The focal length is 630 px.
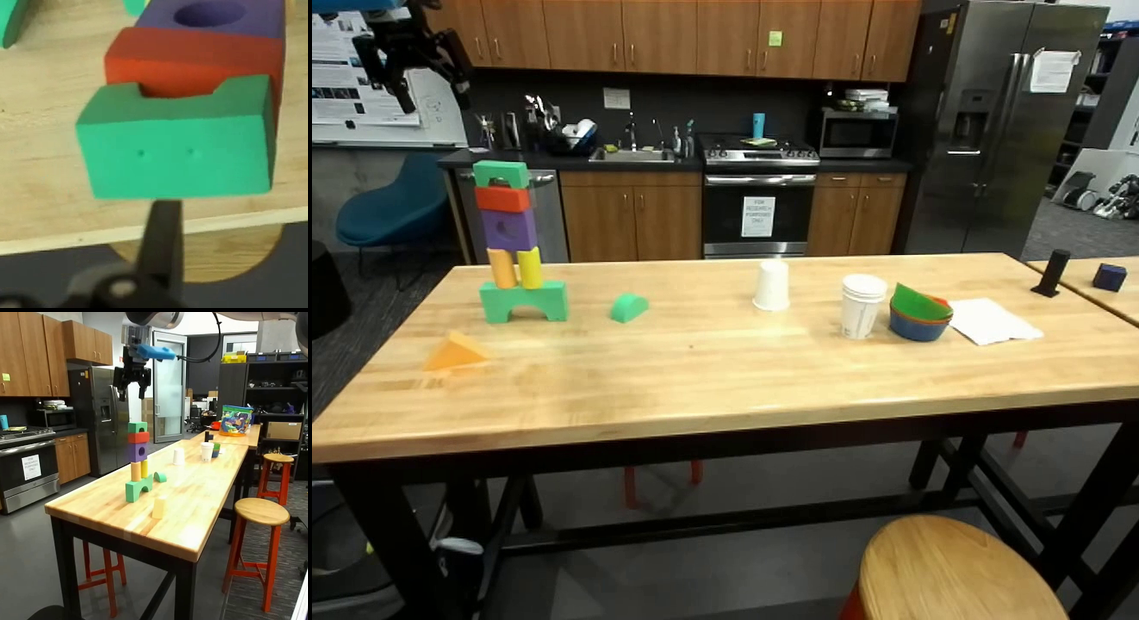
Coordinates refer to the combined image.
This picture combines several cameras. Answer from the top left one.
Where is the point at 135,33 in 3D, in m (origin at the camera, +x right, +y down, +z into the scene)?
(-0.008, -0.056, 0.298)

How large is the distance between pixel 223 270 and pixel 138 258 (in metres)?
1.032

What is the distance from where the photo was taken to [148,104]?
0.843ft

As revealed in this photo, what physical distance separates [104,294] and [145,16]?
0.249 metres

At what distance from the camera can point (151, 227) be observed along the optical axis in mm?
142

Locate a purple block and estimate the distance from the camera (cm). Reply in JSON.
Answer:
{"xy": [253, 9], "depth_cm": 33.1}

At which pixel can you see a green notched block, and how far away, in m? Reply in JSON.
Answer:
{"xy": [176, 157], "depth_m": 0.252}

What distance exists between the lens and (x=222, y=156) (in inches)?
9.74

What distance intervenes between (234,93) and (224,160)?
0.090 feet

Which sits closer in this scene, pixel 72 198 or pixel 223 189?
pixel 223 189

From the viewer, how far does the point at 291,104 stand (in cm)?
56.4

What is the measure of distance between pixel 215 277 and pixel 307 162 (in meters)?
0.595

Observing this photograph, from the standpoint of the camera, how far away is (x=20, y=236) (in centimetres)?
70.9

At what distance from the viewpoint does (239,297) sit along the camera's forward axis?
200.3cm

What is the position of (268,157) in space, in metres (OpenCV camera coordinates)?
(0.045, 0.002, 0.245)

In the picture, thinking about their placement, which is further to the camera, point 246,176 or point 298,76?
point 298,76

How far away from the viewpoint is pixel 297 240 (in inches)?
71.89

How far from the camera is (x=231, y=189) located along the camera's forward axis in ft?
0.837

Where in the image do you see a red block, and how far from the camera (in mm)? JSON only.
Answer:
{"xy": [197, 56], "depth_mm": 277}

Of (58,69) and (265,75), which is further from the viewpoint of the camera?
(58,69)
